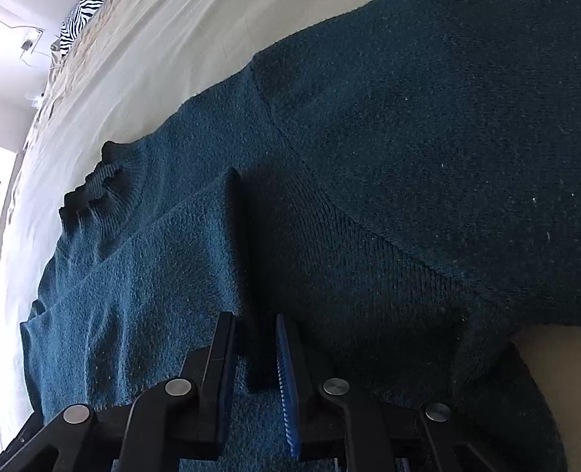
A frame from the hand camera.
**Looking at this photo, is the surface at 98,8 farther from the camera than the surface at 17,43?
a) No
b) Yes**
a) No

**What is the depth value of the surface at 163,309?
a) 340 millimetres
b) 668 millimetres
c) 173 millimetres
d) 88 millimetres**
c) 173 millimetres

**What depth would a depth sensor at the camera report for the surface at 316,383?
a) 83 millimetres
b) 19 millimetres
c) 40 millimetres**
a) 83 millimetres

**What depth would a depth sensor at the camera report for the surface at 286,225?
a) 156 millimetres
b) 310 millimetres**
a) 156 millimetres

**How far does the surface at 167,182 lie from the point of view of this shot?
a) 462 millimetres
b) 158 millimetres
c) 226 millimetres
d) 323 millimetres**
c) 226 millimetres

